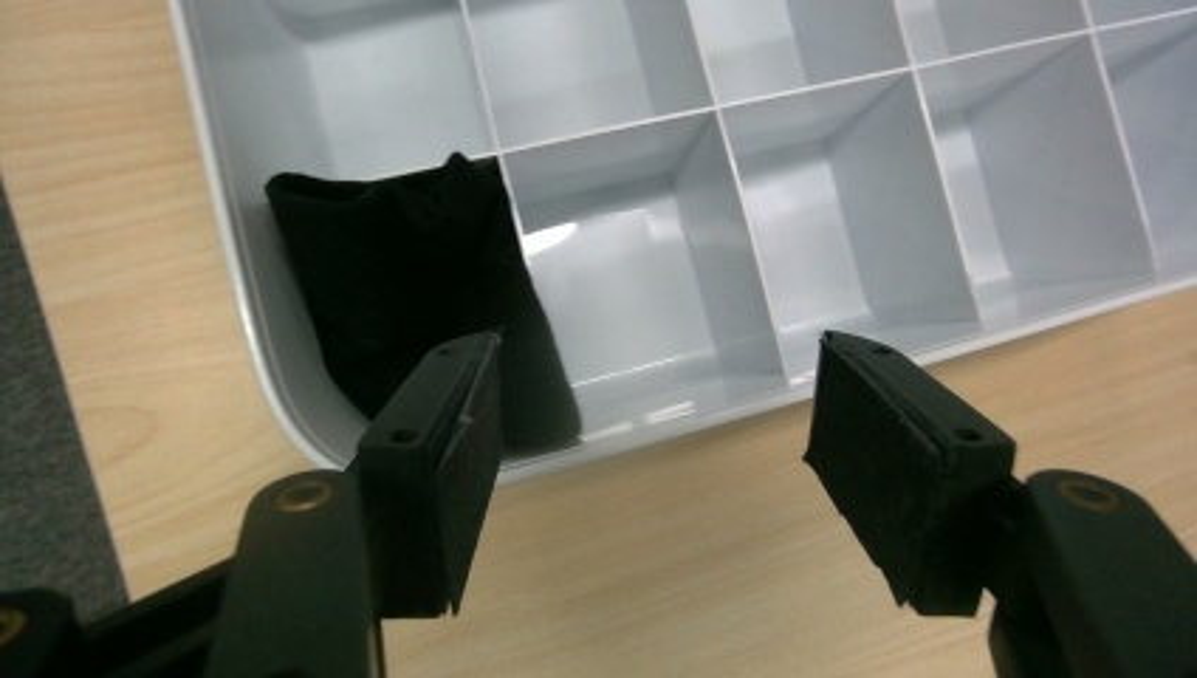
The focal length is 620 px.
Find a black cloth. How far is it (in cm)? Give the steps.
Pixel: (410, 266)
Opposite edges: (321, 342), (528, 274)
Span in the image = sqrt((528 - 321)^2 + (342 - 274)^2) = 218 px
True span: about 5.8 cm
Distance from the camera = focal length * true span / span in the image = 620 * 5.8 / 218 = 16.5 cm
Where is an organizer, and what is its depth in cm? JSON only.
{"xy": [896, 170], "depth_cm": 19.9}
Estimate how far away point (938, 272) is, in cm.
19.1
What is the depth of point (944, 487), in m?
0.070
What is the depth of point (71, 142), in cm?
20.1
